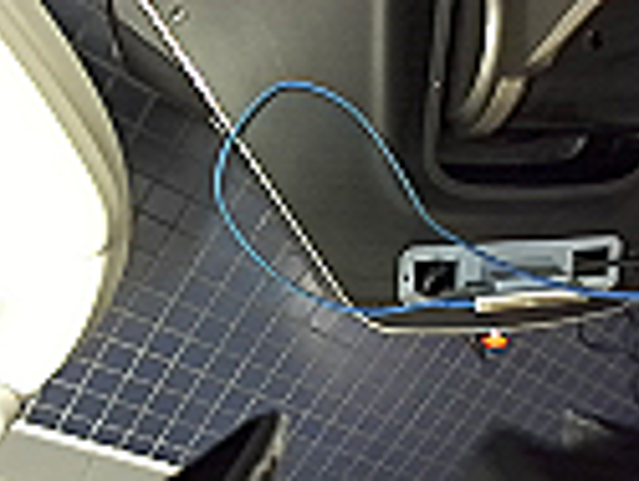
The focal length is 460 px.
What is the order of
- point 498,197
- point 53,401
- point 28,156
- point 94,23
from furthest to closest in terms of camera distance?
point 53,401 > point 94,23 > point 498,197 > point 28,156

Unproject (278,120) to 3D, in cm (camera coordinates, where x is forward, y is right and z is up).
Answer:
(34.3, -3.0, 8.9)

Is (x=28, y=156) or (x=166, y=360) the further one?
(x=166, y=360)

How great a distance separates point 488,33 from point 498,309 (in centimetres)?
22.0

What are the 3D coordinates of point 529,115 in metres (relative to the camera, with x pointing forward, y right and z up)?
(0.299, 0.140, 0.084)

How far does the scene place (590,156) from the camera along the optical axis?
415 mm

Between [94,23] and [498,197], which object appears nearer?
[498,197]

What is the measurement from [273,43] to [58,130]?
171mm

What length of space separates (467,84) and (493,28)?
0.124 ft

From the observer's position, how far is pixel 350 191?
1.198ft

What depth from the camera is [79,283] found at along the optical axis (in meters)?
0.26

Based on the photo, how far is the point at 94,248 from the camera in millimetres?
244

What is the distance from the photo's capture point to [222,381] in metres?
0.78

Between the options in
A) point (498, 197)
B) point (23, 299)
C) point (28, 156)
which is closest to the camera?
point (28, 156)

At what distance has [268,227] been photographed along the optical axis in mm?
705

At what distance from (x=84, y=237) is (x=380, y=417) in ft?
2.45

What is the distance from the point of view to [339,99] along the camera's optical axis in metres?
0.34

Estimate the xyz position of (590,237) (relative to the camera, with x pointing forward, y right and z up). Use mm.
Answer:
(411, 253, 3)

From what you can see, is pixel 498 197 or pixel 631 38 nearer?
pixel 631 38

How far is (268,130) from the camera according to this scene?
34.4cm

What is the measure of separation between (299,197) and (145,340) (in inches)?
19.11

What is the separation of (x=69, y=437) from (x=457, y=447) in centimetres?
72.4

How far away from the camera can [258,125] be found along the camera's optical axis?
1.122 feet
